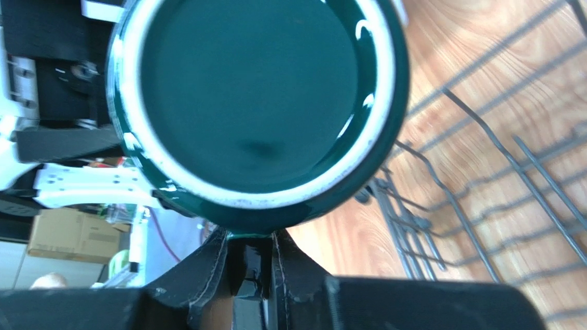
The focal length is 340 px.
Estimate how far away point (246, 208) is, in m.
0.097
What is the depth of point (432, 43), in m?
0.380
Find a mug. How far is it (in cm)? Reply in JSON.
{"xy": [258, 86], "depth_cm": 10.0}
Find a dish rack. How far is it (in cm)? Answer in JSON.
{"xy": [477, 191], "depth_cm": 30.7}
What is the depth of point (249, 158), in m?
0.102
